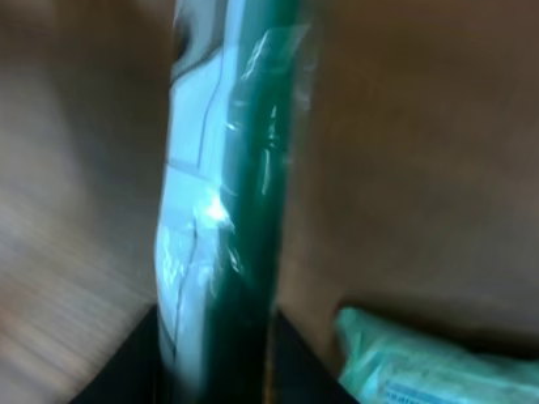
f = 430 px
Question: Need the left-right offset of the green packet at (407, 369) wrt the fingertips. (Unit: millimeters)
Answer: 103 millimeters to the right

Question: Along the approach axis only, how far from the fingertips to the green packet at (407, 369) in millimeters?
Answer: 91 millimeters

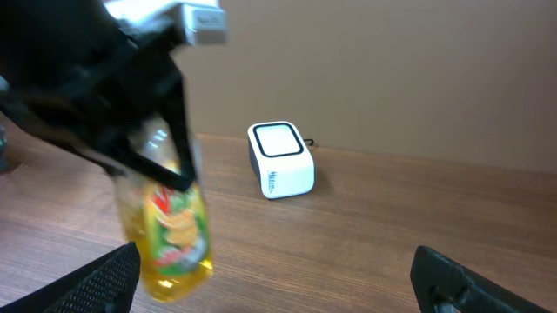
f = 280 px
Question: Need the left-right offset of the bottle at (163, 214) wrt the fingertips. (Unit: millimeters)
Answer: 76 millimeters to the left

Question: Along the approach axis only, how far from the fingertips to the bottle at (163, 214) in millimeters?
Answer: 84 millimeters

